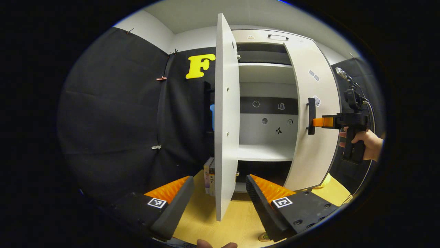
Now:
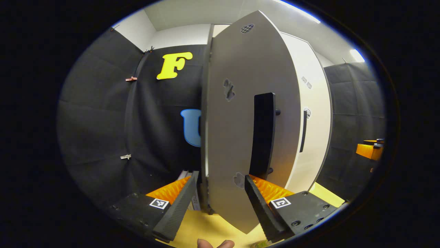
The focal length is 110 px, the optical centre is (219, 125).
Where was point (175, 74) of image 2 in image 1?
[202, 74]
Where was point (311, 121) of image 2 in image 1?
[320, 108]
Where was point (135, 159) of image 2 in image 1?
[164, 150]
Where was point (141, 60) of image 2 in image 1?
[168, 61]
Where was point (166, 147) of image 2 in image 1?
[195, 138]
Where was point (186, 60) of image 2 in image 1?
[210, 61]
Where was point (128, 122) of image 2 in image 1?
[159, 117]
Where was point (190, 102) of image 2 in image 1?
hidden
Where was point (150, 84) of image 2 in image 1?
[179, 83]
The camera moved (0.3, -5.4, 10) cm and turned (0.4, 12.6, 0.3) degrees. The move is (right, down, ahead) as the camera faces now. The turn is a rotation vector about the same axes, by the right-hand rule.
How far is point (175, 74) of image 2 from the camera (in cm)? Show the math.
Same point in image 1: (202, 74)
Lens distortion: too large to triangulate
Estimated depth ≈ 74.6 cm
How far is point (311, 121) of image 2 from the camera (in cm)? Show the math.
Same point in image 1: (320, 108)
Lens distortion: too large to triangulate
Estimated depth ≈ 27.9 cm
